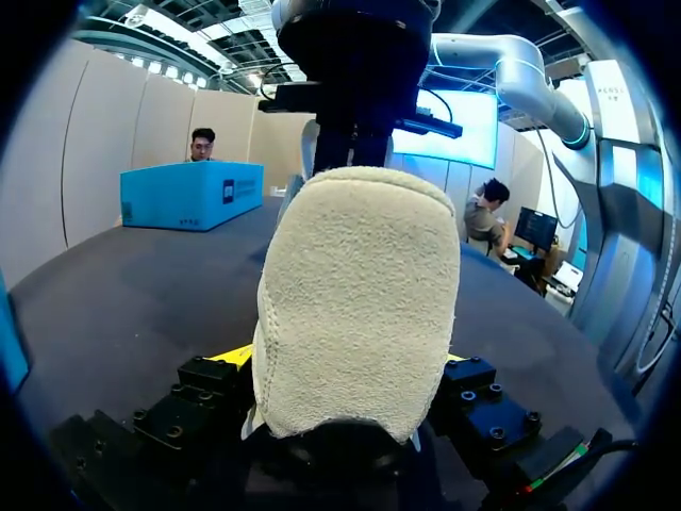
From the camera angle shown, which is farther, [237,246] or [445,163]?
[445,163]

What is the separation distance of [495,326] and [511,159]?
266.9 cm

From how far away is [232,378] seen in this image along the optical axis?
65 mm

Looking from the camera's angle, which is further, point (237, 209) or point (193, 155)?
point (193, 155)

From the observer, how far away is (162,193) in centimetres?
35.4

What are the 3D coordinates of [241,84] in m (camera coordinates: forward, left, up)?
(3.526, 2.177, 3.939)

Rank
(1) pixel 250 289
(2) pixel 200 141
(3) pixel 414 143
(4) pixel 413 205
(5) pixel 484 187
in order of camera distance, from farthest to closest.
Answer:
(3) pixel 414 143 → (5) pixel 484 187 → (2) pixel 200 141 → (1) pixel 250 289 → (4) pixel 413 205

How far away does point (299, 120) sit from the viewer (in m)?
2.118

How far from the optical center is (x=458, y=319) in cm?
21.3

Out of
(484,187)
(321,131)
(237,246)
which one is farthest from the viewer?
(484,187)

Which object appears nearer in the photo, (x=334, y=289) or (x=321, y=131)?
(x=334, y=289)

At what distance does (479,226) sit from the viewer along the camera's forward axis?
157.2cm

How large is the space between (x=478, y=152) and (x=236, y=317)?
1.866 m

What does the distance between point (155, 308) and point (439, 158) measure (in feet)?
6.329

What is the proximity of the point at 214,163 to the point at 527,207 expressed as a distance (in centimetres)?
287.3

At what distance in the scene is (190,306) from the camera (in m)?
0.179

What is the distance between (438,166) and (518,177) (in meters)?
1.071

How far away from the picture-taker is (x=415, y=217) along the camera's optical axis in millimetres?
59

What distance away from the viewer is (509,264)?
160.4 cm

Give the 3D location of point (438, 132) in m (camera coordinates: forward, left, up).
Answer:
(0.119, -0.065, 0.083)

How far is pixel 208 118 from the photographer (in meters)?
1.823

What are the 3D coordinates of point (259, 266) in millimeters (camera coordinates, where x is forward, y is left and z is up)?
(282, 104, -8)
